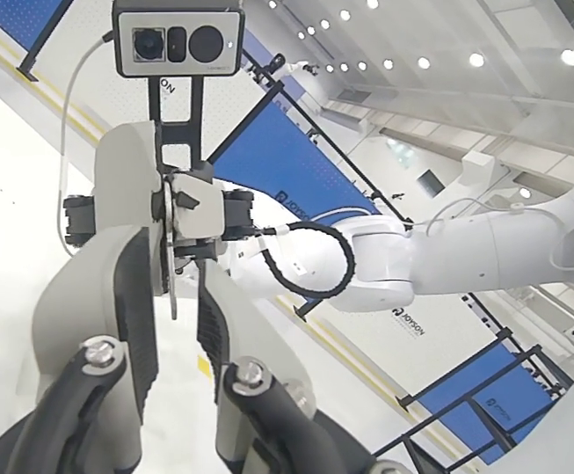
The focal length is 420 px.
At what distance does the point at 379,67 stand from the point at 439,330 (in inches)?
175.18

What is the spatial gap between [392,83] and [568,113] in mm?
2421

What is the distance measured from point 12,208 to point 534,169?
20.772 feet

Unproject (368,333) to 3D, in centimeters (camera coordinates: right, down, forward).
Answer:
(80.9, 97.4, 443.2)

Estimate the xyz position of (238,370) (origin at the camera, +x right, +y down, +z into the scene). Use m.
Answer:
(-0.010, 0.029, 0.090)

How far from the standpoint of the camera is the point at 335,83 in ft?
22.703

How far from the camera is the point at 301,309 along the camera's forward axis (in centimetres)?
413.4

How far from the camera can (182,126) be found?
0.266m

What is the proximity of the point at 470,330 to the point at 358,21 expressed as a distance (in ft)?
15.754

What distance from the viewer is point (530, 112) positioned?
6197mm

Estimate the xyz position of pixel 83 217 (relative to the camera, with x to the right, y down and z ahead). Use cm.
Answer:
(-8.7, -0.9, 17.0)

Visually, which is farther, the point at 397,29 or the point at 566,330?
the point at 397,29

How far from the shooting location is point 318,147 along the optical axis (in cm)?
351.1

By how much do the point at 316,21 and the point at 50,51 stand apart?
15.816ft

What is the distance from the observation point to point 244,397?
0.280ft

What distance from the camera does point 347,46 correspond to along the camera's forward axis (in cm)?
703.7

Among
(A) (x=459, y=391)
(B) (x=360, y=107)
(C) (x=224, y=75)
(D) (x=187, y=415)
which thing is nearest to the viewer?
(C) (x=224, y=75)

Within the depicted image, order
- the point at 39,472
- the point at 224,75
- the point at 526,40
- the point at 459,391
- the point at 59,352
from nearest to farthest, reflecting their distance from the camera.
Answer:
the point at 39,472
the point at 59,352
the point at 224,75
the point at 459,391
the point at 526,40

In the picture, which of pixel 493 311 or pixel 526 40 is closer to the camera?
pixel 493 311

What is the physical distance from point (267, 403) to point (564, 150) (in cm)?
678.1

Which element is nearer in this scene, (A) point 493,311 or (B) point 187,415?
(B) point 187,415

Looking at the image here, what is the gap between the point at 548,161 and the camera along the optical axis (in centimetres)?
587.5

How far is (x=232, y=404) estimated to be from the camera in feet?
0.279
